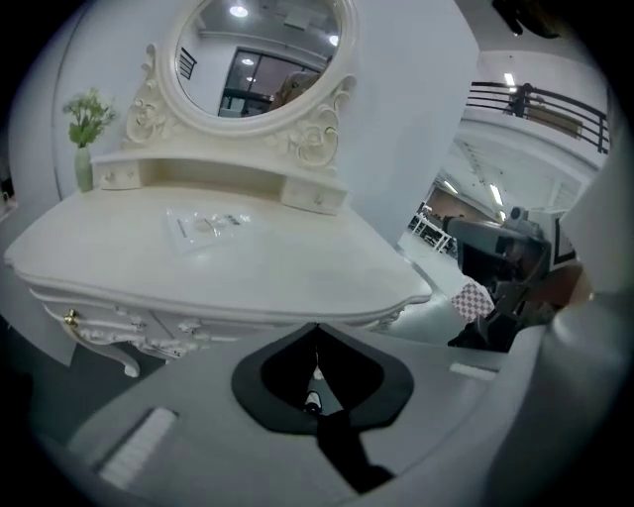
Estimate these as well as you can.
Query: Report the depth value at the point at (358, 276). (in mm) Just the number.
Result: 245
Query: Calculate the distance from the point at (223, 270) to the point at (315, 300). (in mm) Just the number.
Result: 120
Query: Locate a white dressing table and estimate the distance from the camera (mm).
Result: (296, 273), 207 mm
